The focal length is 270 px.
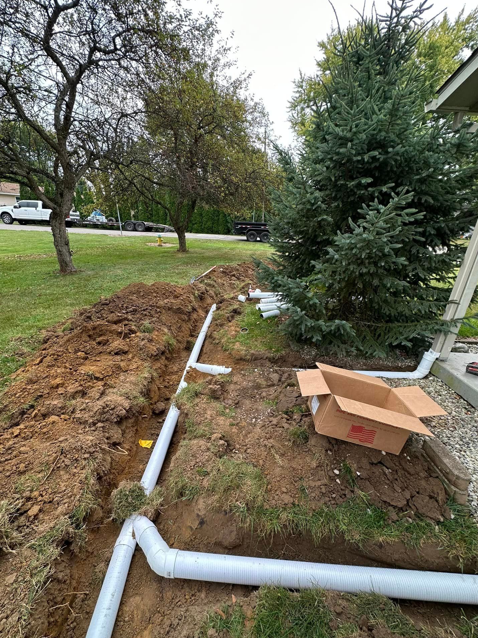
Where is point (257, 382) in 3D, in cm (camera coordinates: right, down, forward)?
(22, 76, 315)

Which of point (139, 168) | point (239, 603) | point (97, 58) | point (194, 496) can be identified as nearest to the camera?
point (239, 603)

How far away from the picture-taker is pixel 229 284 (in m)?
7.79

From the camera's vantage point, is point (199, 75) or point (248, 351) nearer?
point (248, 351)

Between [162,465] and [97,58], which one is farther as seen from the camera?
[97,58]

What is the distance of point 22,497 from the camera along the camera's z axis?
6.15ft

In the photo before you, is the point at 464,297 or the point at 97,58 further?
the point at 97,58

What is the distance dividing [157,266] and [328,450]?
843 cm

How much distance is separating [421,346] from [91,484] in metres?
4.03

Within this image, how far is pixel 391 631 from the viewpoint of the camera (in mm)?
1300

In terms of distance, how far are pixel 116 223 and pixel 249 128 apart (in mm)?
17323

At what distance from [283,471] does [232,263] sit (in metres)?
8.62

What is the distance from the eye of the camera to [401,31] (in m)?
3.27

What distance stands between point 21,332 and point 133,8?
729 centimetres

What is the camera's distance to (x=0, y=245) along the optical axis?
39.5ft

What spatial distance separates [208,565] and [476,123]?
16.5 feet

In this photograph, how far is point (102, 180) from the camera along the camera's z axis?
904cm

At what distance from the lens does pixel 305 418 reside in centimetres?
240

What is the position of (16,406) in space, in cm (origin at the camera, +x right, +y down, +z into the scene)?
(-224, 89, 263)

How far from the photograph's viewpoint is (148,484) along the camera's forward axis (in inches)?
85.2

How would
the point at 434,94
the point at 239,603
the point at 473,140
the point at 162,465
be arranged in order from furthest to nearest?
the point at 434,94, the point at 473,140, the point at 162,465, the point at 239,603

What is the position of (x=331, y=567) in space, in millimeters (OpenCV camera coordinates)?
(538, 1444, 1525)

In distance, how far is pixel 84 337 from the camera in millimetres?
3975
